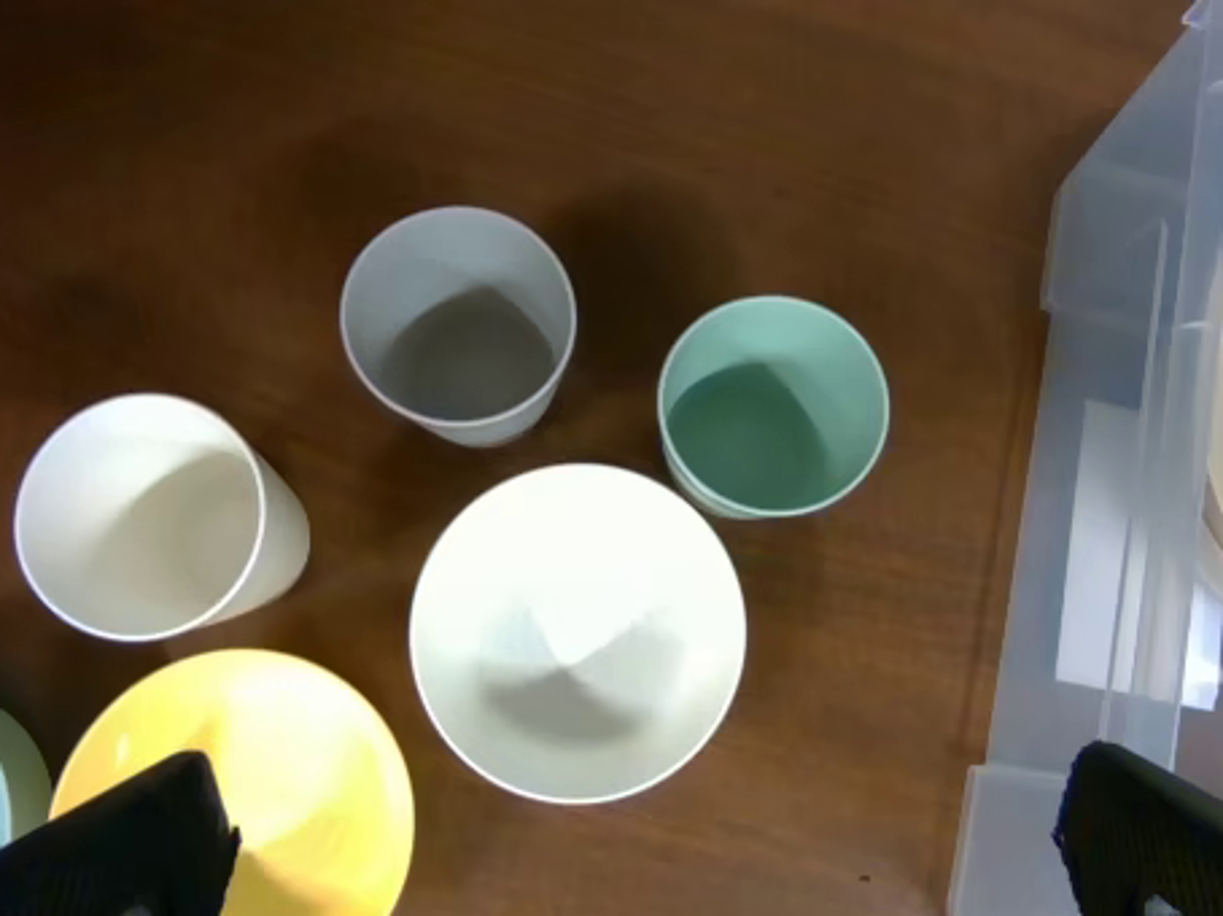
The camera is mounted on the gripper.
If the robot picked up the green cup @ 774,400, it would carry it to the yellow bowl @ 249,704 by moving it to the left in the frame.
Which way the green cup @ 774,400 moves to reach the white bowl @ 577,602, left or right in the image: left.
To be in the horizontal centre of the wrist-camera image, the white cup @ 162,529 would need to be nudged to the right.
